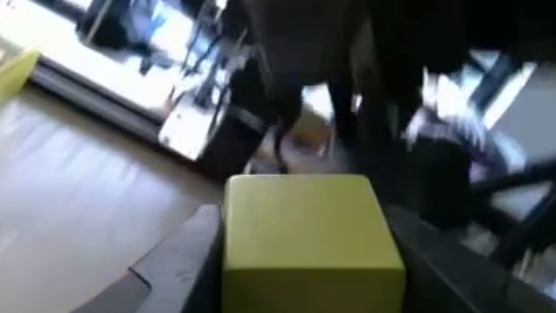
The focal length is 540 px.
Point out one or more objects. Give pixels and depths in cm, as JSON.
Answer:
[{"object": "yellow-green block", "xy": [307, 279], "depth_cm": 8.5}]

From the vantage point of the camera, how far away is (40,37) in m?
0.59

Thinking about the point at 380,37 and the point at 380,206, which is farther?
the point at 380,37

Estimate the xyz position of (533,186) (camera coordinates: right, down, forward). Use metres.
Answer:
(0.288, 0.034, 0.626)

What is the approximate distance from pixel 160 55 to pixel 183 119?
2.50m

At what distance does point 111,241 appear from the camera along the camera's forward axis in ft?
1.49

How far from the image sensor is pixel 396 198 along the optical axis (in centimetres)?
18.3

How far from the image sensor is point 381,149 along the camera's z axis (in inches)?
7.91

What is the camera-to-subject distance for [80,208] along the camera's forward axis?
46.4cm

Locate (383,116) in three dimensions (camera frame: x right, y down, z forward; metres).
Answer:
(0.039, -0.015, 0.203)

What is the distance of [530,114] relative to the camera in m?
2.88

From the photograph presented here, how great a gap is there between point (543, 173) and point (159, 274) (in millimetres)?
628

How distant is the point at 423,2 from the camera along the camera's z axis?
190mm

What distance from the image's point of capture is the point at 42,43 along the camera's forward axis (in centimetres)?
57.1

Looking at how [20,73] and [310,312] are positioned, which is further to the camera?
[20,73]

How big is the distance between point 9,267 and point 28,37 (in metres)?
0.30

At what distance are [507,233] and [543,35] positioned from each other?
0.54 m

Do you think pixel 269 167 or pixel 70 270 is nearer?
pixel 70 270
